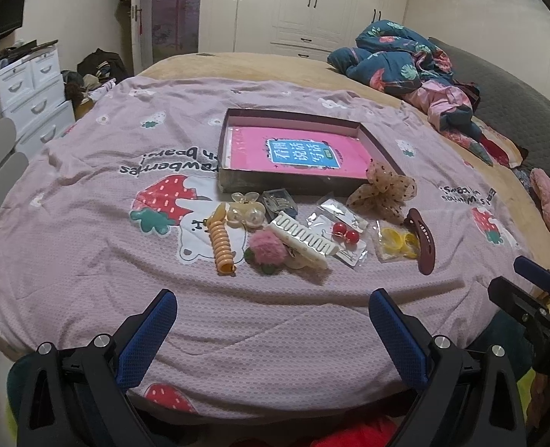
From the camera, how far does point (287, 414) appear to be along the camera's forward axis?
15.7cm

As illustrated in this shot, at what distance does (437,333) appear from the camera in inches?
8.16

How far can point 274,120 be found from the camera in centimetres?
46.4

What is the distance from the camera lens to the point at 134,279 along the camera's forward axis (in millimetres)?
202

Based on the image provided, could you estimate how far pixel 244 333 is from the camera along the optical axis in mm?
190

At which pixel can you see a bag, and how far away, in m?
(398, 239), 0.279 m

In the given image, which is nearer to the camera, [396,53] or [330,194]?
[330,194]

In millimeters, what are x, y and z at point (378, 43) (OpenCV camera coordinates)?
(629, -1096, 1006)

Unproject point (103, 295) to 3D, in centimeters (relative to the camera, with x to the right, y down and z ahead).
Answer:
(-17.4, 7.3, 18.4)

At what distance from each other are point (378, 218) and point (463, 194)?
31.4 cm

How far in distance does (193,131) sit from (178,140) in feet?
0.14

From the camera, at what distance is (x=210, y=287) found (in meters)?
0.21

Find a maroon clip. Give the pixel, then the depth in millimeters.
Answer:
(423, 241), 275 millimeters

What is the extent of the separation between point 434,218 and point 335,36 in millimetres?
2768

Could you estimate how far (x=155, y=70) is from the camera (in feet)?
2.81

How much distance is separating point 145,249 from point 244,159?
21.7 cm

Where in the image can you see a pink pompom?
(266,250)

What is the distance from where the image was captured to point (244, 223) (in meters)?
0.28

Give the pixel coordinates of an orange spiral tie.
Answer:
[222, 244]

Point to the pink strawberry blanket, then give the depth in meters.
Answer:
(82,214), 0.240 meters

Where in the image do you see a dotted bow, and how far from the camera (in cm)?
[385, 191], 30.5 cm

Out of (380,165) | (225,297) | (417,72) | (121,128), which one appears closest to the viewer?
(225,297)

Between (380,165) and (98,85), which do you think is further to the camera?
(98,85)
